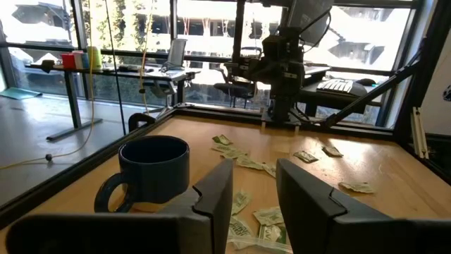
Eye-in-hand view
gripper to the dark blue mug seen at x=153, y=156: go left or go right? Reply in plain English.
Looks like left.
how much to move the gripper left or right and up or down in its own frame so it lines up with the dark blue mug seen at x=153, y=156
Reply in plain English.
Shift 0.144 m left and 0.130 m down.
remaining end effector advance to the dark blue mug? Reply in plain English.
Close to 0.273 m.
